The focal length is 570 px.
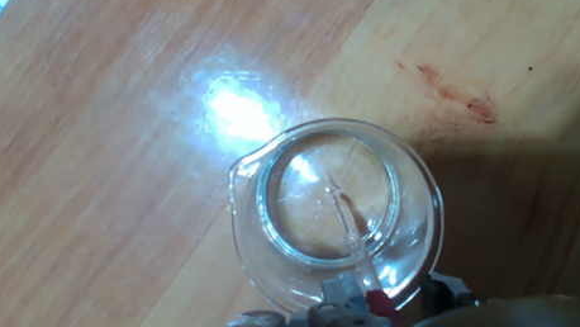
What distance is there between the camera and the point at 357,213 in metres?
0.316

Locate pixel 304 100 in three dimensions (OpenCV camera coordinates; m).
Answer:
(0.008, -0.035, 0.316)

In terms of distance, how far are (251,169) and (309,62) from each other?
0.067 meters

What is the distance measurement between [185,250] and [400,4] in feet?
0.592

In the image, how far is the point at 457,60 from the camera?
31.3 cm

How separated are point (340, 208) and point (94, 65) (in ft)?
0.517

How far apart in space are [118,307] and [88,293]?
0.019 metres

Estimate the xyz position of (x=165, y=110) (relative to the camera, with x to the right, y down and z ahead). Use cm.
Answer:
(-6.9, -2.9, 31.9)

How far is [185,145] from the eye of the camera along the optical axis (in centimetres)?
31.9

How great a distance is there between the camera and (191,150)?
319 mm

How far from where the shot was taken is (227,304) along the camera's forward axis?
32.1 centimetres

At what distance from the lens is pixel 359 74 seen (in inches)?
12.41

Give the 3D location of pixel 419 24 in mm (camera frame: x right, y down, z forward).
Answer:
(71, -76, 313)

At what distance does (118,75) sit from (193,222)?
92mm

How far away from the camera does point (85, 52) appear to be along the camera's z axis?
31.9 cm

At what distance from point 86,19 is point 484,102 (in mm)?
223

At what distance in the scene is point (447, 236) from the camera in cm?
31.6

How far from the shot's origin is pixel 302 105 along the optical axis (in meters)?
0.317
